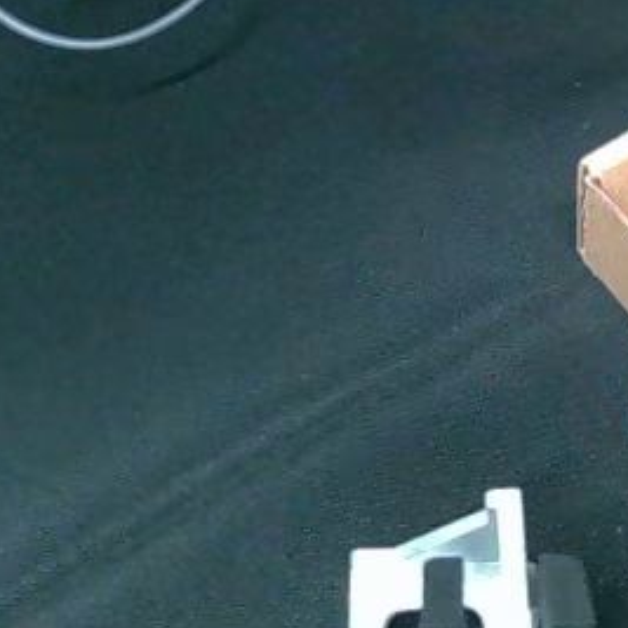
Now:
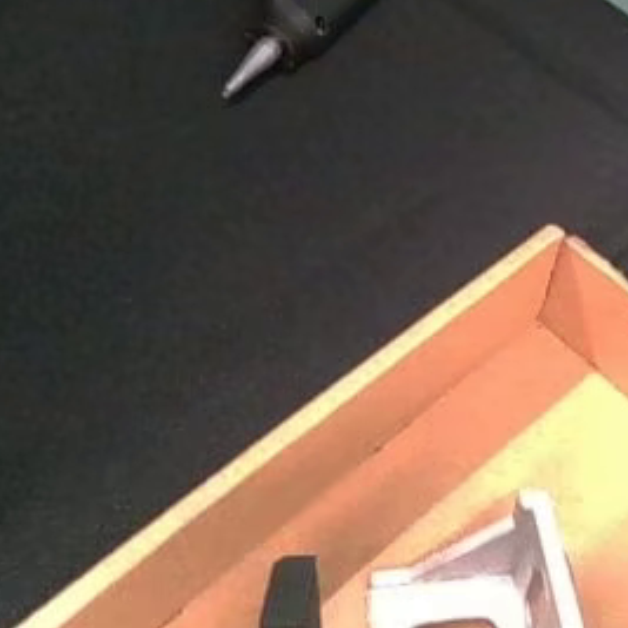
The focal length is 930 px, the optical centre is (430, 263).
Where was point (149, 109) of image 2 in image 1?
out of view
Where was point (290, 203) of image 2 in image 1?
out of view
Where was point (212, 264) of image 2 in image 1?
out of view
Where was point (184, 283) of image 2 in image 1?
out of view
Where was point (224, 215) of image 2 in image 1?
out of view
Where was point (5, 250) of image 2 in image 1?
out of view
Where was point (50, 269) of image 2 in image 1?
out of view
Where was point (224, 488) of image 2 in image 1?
out of view
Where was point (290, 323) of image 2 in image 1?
out of view
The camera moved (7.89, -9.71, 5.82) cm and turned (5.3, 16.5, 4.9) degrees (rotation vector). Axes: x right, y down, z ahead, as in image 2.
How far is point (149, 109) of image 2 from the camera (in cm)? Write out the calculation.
In image 1: out of view, so can't triangulate
Estimated depth: about 31.7 cm
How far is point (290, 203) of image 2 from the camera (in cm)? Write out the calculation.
In image 1: out of view, so can't triangulate
Estimated depth: about 30.0 cm
